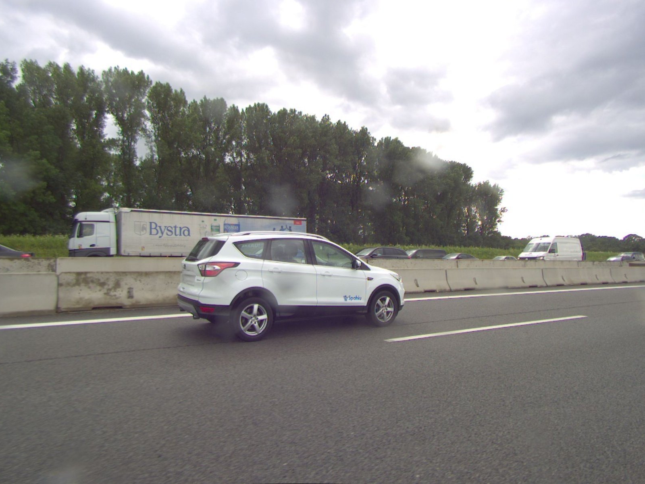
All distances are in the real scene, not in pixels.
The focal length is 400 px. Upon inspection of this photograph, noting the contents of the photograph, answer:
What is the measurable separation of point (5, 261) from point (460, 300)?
13.1m

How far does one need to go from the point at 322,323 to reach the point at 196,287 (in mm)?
2666

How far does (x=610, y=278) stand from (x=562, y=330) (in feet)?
55.5

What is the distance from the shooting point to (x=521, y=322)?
27.3 ft

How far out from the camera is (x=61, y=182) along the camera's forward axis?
208ft

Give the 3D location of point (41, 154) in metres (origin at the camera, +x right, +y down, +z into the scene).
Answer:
(-44.79, -13.40, 61.21)

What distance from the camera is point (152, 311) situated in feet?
17.4

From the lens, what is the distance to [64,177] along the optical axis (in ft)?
209

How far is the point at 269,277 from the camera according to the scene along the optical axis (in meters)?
6.32

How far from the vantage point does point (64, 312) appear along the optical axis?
15.5ft

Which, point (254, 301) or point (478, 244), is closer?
point (254, 301)

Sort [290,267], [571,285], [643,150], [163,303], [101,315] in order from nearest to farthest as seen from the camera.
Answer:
1. [101,315]
2. [163,303]
3. [290,267]
4. [571,285]
5. [643,150]

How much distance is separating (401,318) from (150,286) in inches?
201

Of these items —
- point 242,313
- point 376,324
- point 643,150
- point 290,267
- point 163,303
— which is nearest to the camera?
point 163,303

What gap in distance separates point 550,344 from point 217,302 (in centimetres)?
529

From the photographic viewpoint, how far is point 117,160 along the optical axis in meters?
75.9

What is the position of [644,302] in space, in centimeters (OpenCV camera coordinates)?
(952, 173, 1225)

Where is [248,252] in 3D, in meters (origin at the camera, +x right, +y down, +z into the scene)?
(-1.17, 0.16, 6.23)

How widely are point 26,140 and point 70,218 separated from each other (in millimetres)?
15800

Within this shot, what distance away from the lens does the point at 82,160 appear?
70.0 meters

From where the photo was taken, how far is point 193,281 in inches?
222

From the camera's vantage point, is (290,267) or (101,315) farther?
(290,267)

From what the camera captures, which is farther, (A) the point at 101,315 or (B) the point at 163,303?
(B) the point at 163,303
